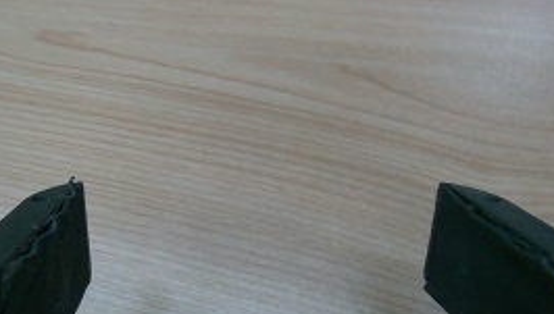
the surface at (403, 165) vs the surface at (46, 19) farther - the surface at (46, 19)
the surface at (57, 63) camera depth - 16.2 cm
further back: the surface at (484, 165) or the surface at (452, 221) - the surface at (484, 165)
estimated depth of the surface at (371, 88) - 15.8 cm
